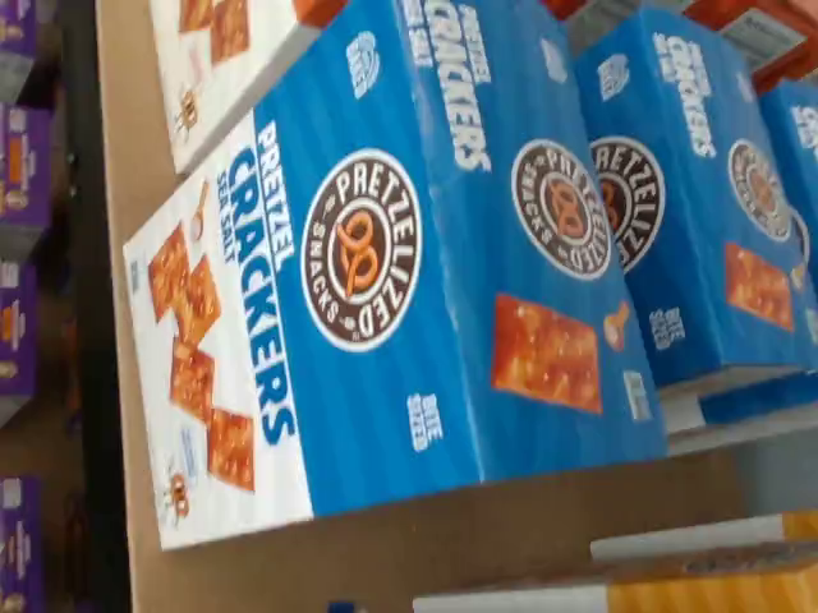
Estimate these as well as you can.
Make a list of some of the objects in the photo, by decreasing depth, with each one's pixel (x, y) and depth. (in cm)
purple box: [24, 133], 82.2 cm
purple box: [18, 305], 76.3 cm
purple box: [22, 590], 68.8 cm
blue pretzel cracker box: [790, 111], 33.0 cm
yellow box: [757, 565], 27.6 cm
blue pretzel cracker box: [697, 204], 26.8 cm
blue pretzel cracker box: [398, 276], 20.3 cm

